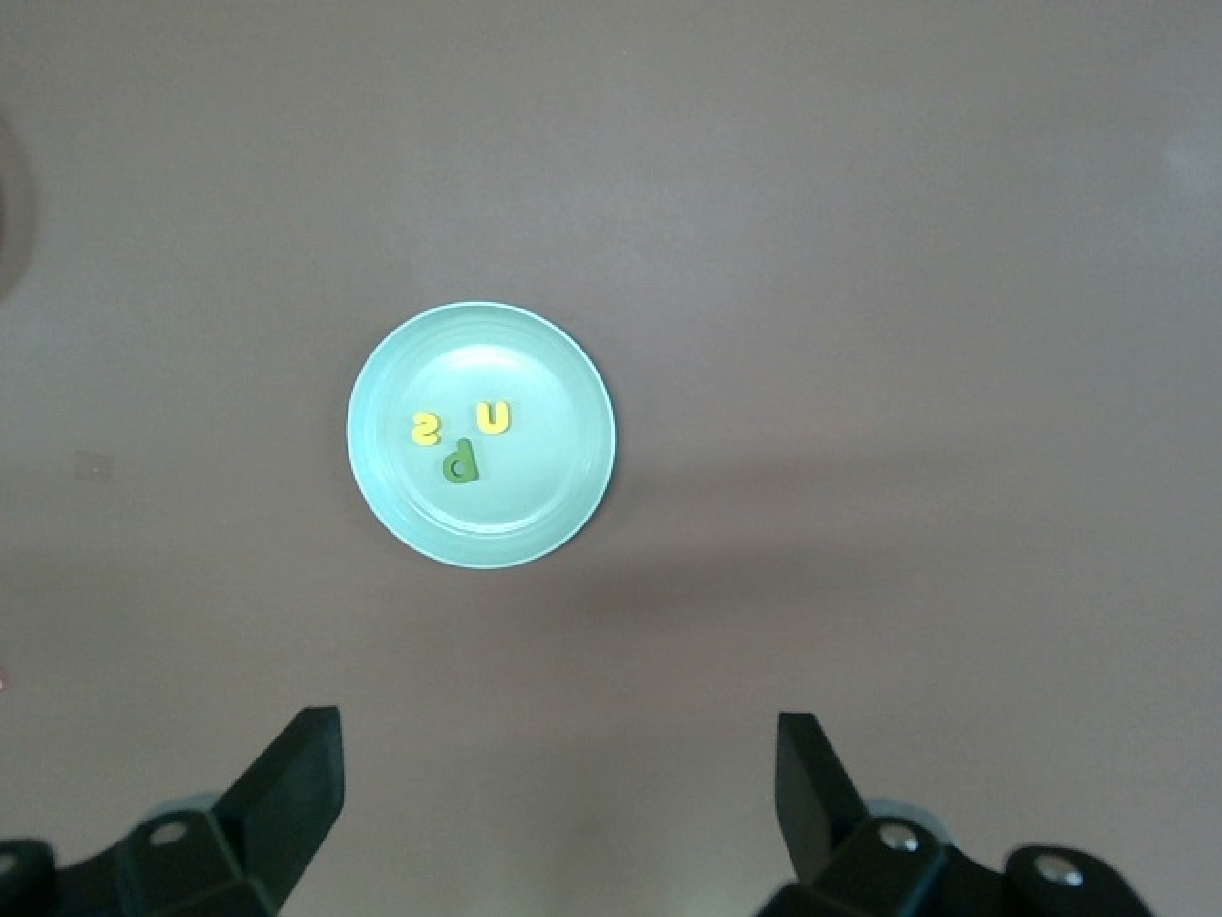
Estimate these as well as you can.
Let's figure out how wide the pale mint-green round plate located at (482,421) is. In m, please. about 0.198 m
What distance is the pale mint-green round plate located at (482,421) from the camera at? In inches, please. about 22.0 in
